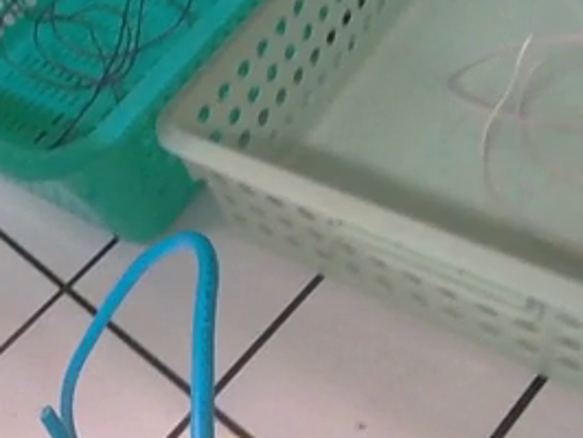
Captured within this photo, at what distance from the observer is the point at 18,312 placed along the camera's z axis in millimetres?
412

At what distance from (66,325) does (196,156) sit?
0.121m

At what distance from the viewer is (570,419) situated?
12.95 inches

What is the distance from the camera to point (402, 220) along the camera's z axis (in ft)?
0.973

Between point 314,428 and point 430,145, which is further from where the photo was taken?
point 430,145

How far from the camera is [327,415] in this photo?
34.8 centimetres

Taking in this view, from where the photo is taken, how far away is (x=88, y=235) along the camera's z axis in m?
0.432

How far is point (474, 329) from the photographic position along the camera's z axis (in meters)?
0.339

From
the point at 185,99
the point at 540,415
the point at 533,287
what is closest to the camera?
the point at 533,287

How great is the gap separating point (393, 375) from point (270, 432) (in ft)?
0.176

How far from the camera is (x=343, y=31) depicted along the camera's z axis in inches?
17.13

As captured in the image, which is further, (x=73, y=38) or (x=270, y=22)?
(x=73, y=38)

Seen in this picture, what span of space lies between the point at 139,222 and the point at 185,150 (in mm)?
73

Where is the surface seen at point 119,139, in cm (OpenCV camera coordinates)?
(-6.4, -3.0, 31.8)

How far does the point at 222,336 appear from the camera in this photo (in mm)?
381

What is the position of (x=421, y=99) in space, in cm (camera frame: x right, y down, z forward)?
(6.4, -6.0, 43.9)

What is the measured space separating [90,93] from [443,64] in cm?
19.9

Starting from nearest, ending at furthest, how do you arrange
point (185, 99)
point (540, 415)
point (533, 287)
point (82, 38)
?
point (533, 287)
point (540, 415)
point (185, 99)
point (82, 38)

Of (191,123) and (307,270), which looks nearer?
(191,123)

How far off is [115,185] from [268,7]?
10.4 cm

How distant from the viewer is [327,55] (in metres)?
0.431

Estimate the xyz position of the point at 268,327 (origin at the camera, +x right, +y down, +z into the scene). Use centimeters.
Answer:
(-1.1, 4.7, 37.8)

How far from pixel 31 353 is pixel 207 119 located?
13.7 centimetres
